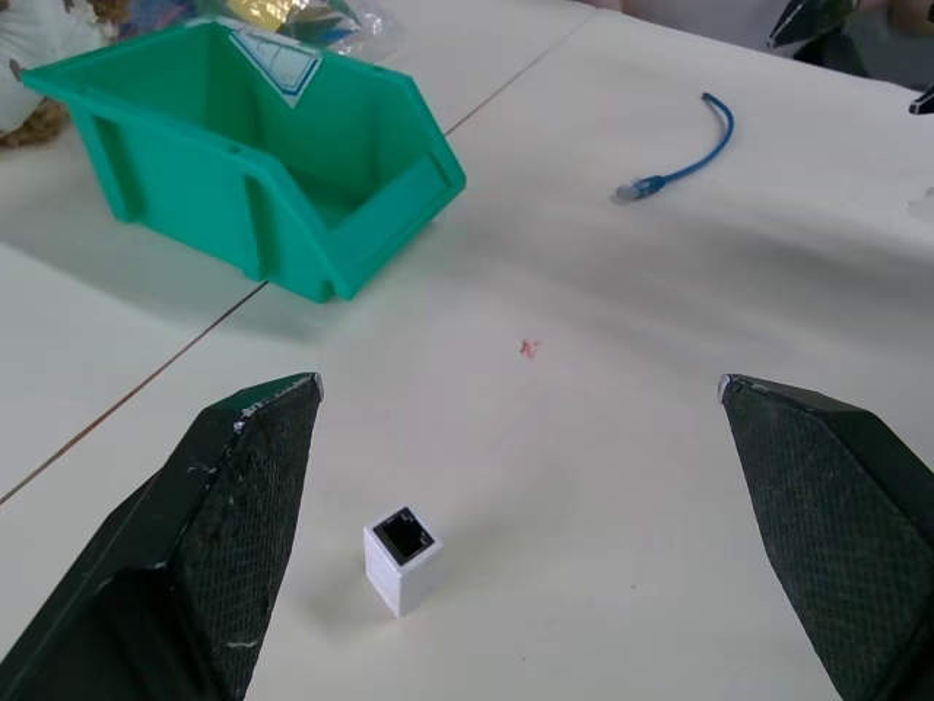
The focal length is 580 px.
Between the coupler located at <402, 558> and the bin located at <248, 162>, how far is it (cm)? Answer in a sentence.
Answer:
Measured in 3D, the distance from the bin located at <248, 162> to the coupler located at <402, 558> is 16.7 centimetres.
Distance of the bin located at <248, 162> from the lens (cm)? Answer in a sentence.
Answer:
Relative to the camera, the bin located at <248, 162> sits at a depth of 23.4 centimetres.
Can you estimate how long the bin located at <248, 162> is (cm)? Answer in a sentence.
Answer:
In real life, the bin located at <248, 162> is about 20.7 centimetres long.
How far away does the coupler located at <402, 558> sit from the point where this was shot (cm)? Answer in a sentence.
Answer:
The coupler located at <402, 558> has a depth from the camera of 17.9 centimetres.
